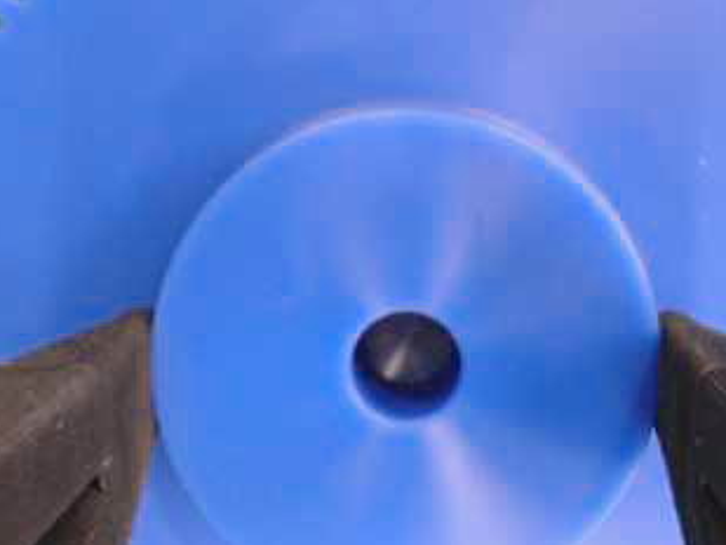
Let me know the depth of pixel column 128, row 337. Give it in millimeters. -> 150 mm
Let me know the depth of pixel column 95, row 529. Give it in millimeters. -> 145 mm
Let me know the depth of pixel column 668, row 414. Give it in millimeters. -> 150 mm
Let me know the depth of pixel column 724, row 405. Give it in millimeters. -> 130 mm
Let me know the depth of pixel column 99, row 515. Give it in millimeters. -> 146 mm
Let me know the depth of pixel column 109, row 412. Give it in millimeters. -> 145 mm
